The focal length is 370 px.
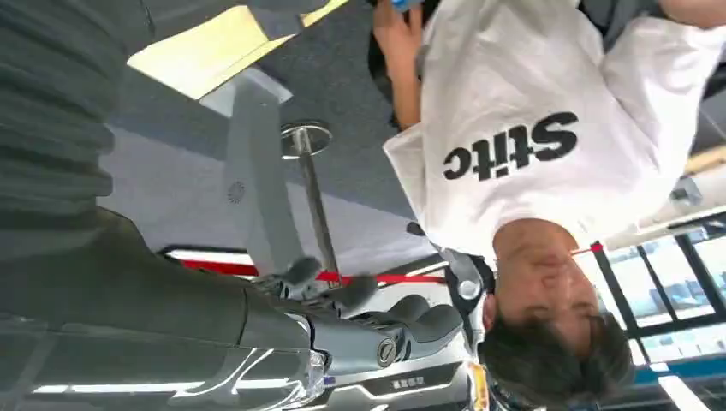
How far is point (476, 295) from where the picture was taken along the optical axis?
65.92 inches

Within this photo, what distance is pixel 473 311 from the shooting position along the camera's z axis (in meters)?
1.67

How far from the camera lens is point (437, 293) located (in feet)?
23.06

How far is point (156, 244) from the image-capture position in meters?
3.17

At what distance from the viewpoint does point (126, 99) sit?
5.282 feet
